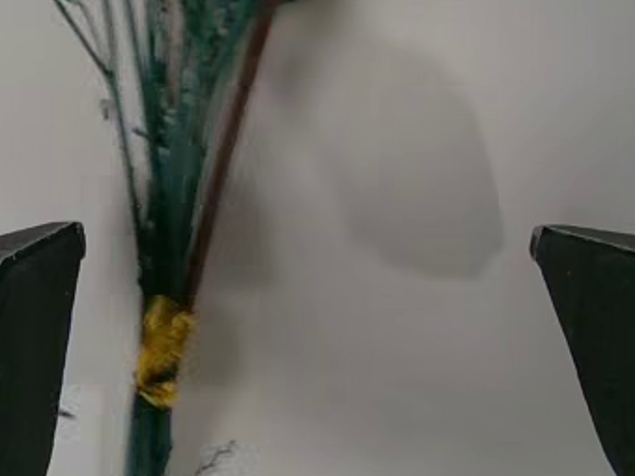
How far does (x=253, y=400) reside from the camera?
0.13 m

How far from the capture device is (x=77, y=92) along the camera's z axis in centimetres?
11.9

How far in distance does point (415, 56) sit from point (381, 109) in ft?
0.03

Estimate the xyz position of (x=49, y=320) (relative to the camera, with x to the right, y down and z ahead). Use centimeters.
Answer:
(-3.2, 1.0, 8.7)

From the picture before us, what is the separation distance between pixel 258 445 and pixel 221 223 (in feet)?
0.12

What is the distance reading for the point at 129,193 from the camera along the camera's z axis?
12.2 centimetres

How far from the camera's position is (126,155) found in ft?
0.40

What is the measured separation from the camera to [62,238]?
92 millimetres

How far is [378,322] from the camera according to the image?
0.421 ft

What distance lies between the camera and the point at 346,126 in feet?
0.41

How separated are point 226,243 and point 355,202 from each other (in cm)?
2.3

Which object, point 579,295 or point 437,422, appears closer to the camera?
point 579,295

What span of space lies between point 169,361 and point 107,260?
2.0cm

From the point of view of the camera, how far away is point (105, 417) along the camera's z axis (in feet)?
0.41

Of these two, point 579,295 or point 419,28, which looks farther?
point 419,28

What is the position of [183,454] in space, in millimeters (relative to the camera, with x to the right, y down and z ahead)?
(-23, 36, 126)

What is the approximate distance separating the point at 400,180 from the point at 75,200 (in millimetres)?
55

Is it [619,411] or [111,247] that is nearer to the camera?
[619,411]

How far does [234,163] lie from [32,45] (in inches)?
1.55

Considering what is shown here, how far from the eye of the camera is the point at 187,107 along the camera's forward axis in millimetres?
116

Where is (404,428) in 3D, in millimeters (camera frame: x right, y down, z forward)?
(14, 32, 129)
